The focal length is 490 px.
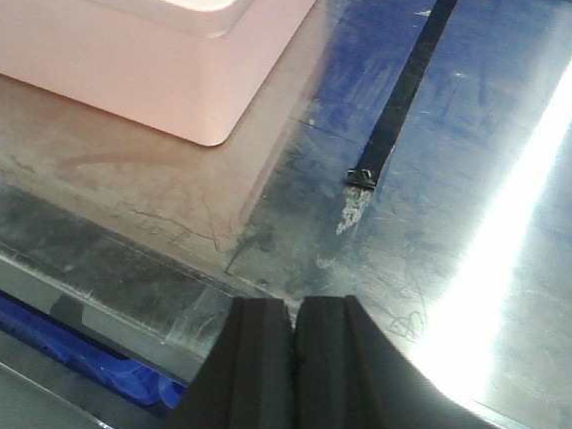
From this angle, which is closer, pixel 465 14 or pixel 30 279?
pixel 30 279

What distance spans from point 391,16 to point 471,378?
0.961 feet

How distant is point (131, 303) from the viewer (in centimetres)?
23.7

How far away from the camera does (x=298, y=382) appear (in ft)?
0.288

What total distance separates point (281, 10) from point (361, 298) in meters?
0.188

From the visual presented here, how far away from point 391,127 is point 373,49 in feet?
0.277

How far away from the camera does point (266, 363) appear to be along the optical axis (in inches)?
3.56

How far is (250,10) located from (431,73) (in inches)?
6.37

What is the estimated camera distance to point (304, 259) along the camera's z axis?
25.9cm

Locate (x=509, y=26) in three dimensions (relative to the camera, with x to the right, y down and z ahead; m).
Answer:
(0.184, -0.155, 0.405)

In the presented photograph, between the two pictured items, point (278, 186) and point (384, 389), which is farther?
point (278, 186)

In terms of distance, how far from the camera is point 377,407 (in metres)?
0.074

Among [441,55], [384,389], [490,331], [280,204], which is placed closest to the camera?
[384,389]

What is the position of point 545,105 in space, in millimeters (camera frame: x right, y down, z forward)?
(183, -77, 348)

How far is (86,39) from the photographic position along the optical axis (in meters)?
0.263

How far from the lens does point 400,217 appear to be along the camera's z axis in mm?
279

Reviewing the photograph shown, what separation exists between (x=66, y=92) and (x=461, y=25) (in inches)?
11.92

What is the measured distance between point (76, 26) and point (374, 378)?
24.9 cm

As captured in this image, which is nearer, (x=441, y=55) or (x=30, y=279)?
(x=30, y=279)

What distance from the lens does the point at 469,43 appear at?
0.386 metres

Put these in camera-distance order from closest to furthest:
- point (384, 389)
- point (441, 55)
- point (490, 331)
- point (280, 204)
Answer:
point (384, 389) → point (490, 331) → point (280, 204) → point (441, 55)

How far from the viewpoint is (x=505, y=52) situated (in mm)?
383

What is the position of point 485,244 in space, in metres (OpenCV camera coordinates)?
(0.110, 0.017, 0.273)
